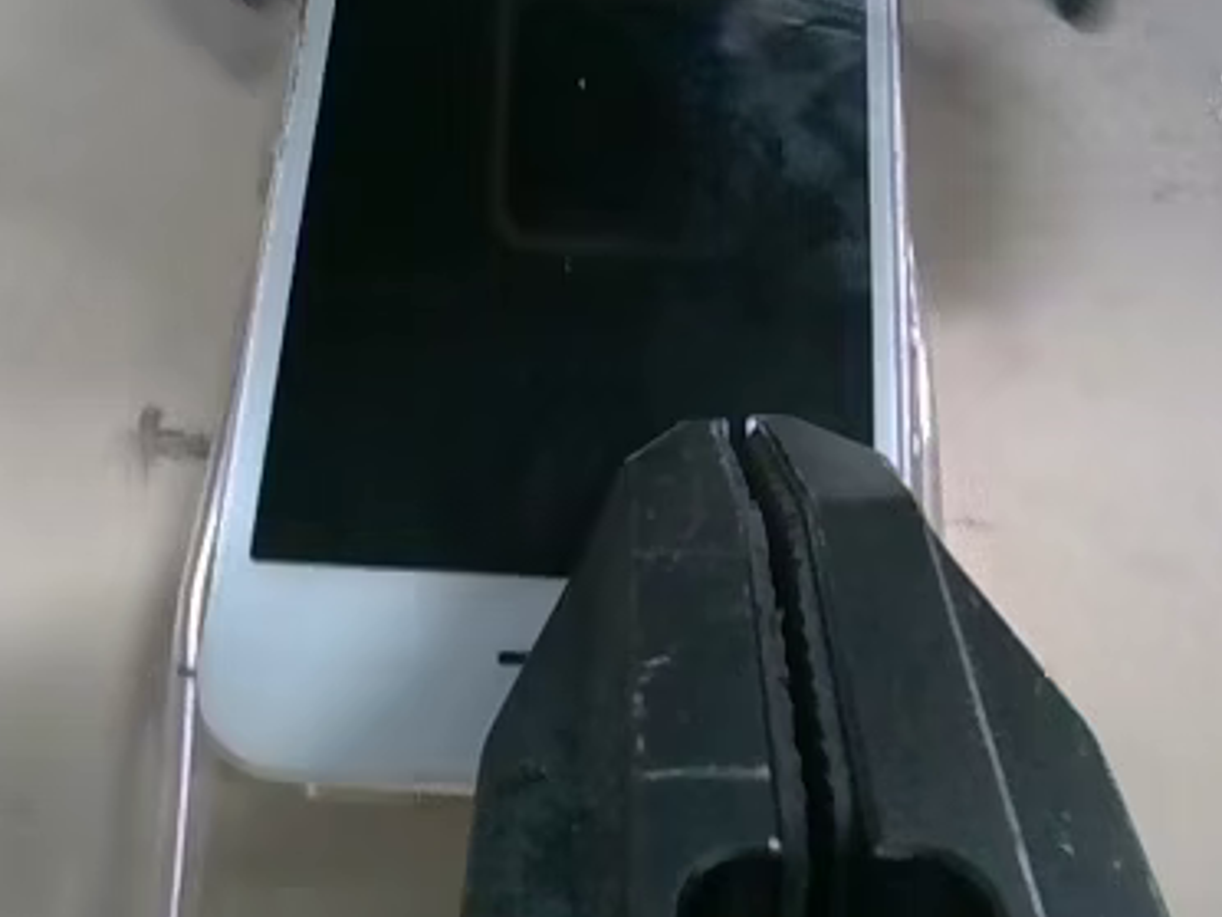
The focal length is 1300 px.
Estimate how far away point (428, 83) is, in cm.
11.6
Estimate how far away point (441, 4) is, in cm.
11.8
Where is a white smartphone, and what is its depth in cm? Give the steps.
Location: (583, 215)
Endpoints: (278, 159), (907, 283)
Apparent size = sqrt((907 - 278)^2 + (283 - 159)^2) = 641 px
Real size: about 5.5 cm
Distance from the camera = focal length * real size / apparent size = 1300 * 5.5 / 641 = 11.2 cm
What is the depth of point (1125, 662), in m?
0.098
